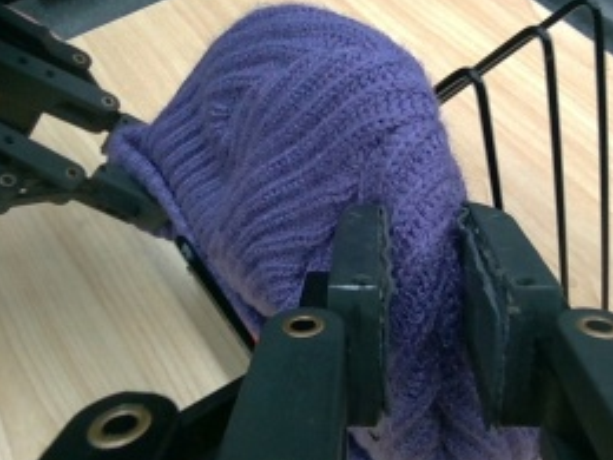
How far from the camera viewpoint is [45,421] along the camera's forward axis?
0.940 ft

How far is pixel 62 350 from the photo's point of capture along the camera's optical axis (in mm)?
305

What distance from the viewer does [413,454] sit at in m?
0.097

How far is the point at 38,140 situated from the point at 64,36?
43.59 inches

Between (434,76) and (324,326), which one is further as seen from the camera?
(434,76)

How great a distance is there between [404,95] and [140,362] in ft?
0.775

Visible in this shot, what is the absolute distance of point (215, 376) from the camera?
290 mm

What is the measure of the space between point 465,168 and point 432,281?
0.266 m

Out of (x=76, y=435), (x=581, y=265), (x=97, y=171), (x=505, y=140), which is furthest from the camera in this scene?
(x=505, y=140)

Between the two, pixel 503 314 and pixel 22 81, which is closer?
pixel 503 314

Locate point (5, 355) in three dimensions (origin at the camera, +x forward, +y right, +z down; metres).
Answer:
(0.306, -0.161, 0.068)

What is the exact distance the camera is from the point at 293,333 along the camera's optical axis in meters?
0.069

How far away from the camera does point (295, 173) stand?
0.133 meters

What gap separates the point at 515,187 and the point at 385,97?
0.807ft

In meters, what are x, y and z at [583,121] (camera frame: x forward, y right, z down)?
(0.352, 0.205, -0.080)

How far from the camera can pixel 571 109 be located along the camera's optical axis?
358 millimetres

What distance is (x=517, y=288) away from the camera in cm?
7.2

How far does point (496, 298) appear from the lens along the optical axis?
7.7 centimetres

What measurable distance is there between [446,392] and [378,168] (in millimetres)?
49

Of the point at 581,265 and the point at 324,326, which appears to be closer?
the point at 324,326

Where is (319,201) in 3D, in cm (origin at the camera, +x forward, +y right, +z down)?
(12.6, 0.4, -0.7)

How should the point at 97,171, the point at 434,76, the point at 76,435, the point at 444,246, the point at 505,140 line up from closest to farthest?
the point at 76,435
the point at 444,246
the point at 97,171
the point at 505,140
the point at 434,76

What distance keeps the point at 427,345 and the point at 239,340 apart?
0.706ft
